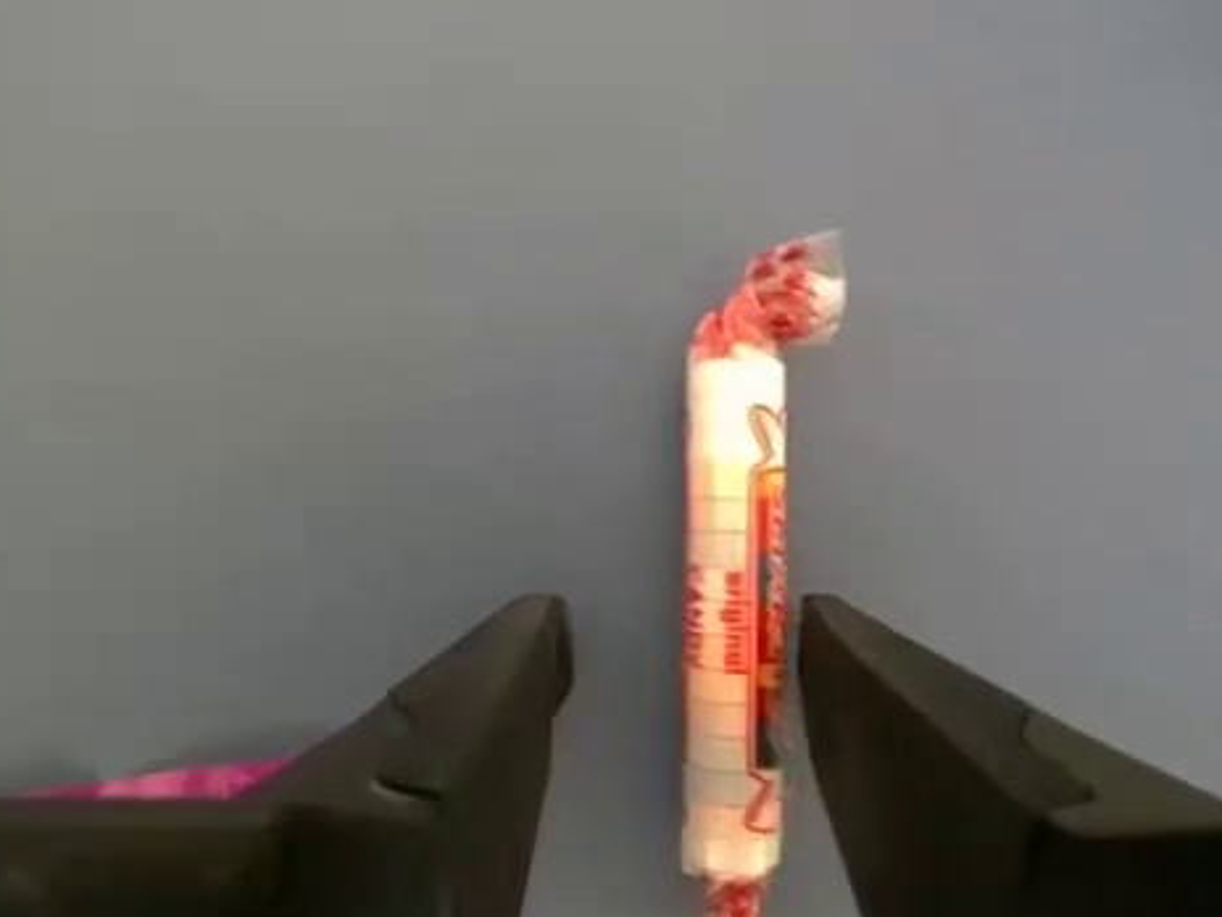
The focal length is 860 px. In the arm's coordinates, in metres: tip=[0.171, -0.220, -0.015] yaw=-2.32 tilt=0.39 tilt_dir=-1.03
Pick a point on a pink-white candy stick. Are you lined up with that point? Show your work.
Pink-white candy stick: pixel (733, 633)
Where the gripper would land: (685, 623)
Gap right in the image ~ 0.001 m
Gap up in the image ~ 0.001 m
Image right, in the arm's axes = (cos(yaw), sin(yaw)) = (cos(-2.32), sin(-2.32)) = (-0.681, -0.732)
Image up, in the arm's axes = (-sin(yaw), cos(yaw)) = (0.732, -0.681)
Move = gap right * image right + gap up * image up = 0.001 * (-0.681, -0.732) + 0.001 * (0.732, -0.681) = (0.000, -0.001) m
Target = tip + move = (0.171, -0.220) + (0.000, -0.001) = (0.171, -0.221) m
Length of the move = sqrt(0.000**2 + (-0.001)**2) = 0.001 m
Lined up (within 0.02 m)? 0.001 < 0.02, so yes
